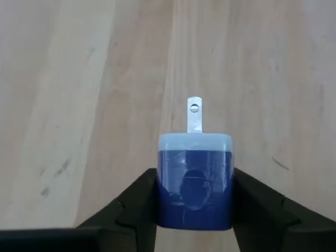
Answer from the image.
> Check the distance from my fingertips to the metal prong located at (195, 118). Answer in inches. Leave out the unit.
1
